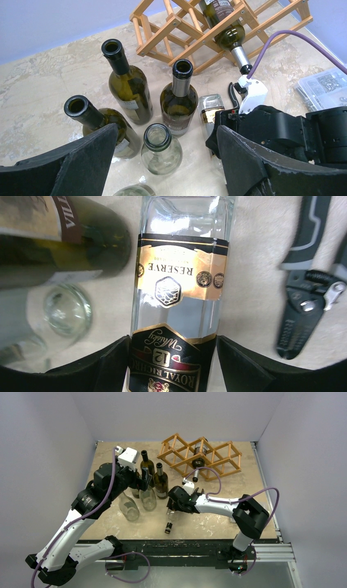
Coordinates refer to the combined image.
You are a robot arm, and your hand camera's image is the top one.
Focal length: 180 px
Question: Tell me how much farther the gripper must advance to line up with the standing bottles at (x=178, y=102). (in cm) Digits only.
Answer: 12.2

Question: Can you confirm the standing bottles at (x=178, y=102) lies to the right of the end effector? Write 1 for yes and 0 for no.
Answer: 1

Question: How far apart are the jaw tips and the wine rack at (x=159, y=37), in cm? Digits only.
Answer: 28.0

